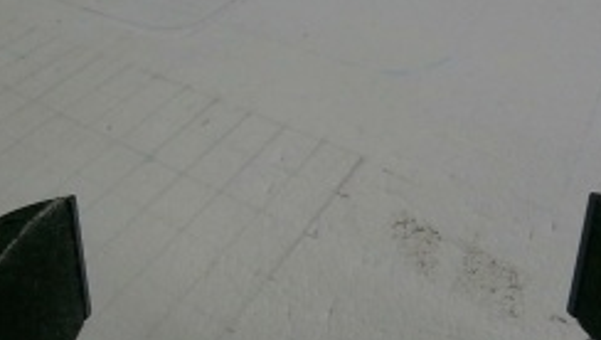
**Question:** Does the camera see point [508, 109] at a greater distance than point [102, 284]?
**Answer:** Yes

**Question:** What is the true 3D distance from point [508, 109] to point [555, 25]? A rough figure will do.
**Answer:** Roughly 9 cm in a straight line.

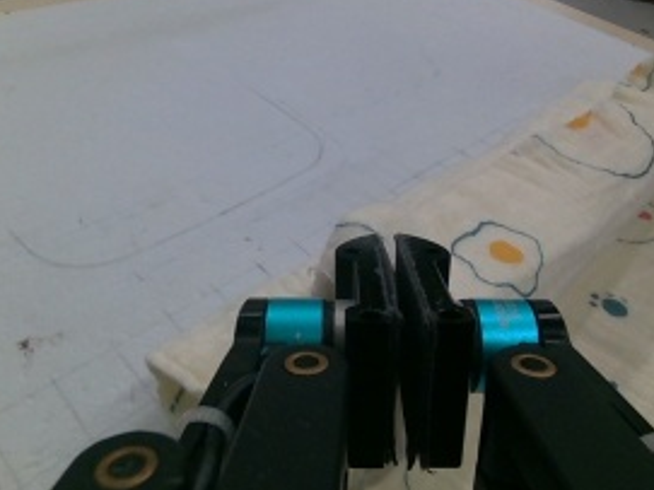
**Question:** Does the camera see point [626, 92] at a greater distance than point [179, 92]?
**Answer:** No

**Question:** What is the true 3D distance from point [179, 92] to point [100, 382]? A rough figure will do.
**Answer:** Roughly 18 cm in a straight line.

